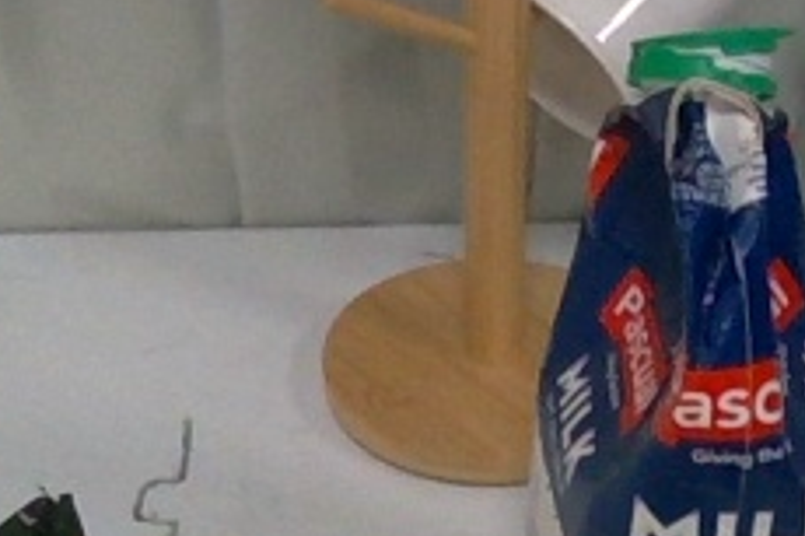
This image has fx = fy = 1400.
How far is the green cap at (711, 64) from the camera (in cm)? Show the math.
Physical size ≈ 2.8 cm
Endpoints: (631, 64), (771, 64)
Size in pixels = 771 - 631 = 140 px
Depth = focal length · physical size / size in pixels = 1400 · 2.8 / 140 = 28.0 cm
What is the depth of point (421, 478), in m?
0.477
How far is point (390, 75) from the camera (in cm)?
55.6
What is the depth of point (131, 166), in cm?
58.1
